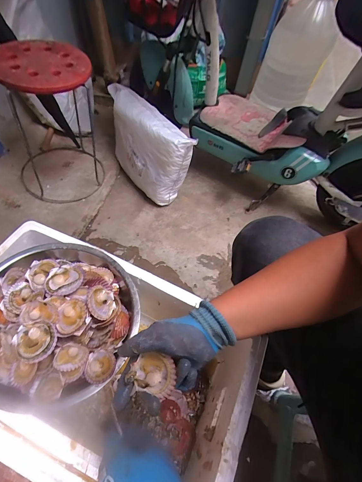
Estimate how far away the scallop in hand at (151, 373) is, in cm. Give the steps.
Edges: (125, 376), (176, 376)
Real size: about 7.2 cm
Size in pixels = 176 - 125 = 51 px
Focal length: about 250 px
Depth = focal length * real size / size in pixels = 250 * 7.2 / 51 = 35.3 cm
